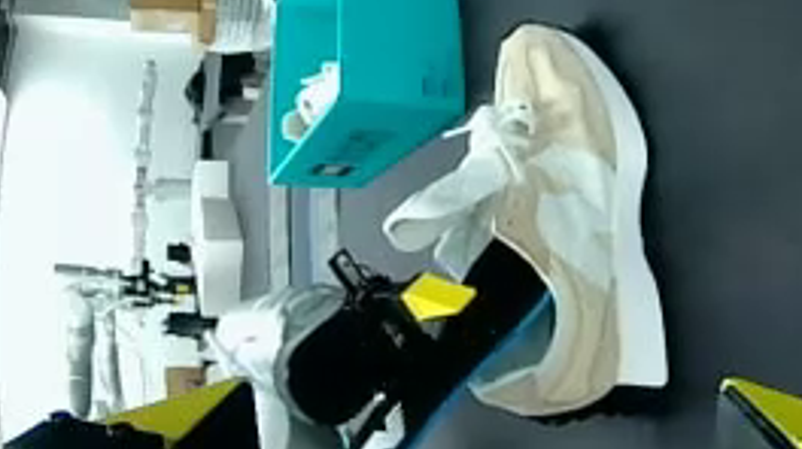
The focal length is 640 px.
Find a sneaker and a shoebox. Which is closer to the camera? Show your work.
Sneaker: pixel (551, 171), depth ~ 40.7 cm
Shoebox: pixel (369, 1), depth ~ 63.5 cm
Comparison: 40.7 < 63.5
Closer to the camera: sneaker
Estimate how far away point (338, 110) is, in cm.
62.4
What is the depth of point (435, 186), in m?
0.38
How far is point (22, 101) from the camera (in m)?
4.12
